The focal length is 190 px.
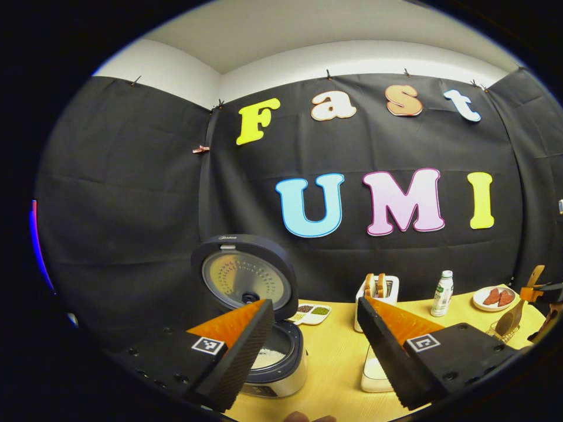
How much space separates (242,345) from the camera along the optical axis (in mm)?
73

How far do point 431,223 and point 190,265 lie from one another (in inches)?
49.38

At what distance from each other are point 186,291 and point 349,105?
1461mm

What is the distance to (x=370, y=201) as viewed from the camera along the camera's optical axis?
0.752 metres

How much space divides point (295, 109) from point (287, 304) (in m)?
1.059

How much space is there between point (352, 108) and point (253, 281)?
98.4cm

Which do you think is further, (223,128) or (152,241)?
(223,128)

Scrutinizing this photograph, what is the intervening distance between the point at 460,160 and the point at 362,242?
651 millimetres

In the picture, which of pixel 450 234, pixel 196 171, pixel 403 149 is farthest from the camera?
pixel 196 171

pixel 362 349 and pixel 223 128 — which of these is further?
pixel 223 128

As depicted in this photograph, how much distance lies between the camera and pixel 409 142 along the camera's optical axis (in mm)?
658

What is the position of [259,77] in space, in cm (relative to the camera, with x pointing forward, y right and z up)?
(109.7, -23.0, 116.8)

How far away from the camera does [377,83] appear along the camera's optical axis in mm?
717

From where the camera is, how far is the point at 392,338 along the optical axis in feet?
0.206

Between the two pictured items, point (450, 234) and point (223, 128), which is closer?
point (450, 234)

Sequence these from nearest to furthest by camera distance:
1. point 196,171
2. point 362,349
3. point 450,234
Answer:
point 362,349
point 450,234
point 196,171

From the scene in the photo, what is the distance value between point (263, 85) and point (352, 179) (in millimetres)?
1021

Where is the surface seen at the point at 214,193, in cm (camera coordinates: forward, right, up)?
(109.7, -41.5, 12.3)

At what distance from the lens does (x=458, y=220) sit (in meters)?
0.529

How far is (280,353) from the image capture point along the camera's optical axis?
35.4 cm

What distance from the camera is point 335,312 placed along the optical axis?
66.1 centimetres

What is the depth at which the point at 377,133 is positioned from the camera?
0.734 m

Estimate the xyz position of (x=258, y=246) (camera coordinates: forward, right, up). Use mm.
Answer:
(332, -43, -72)
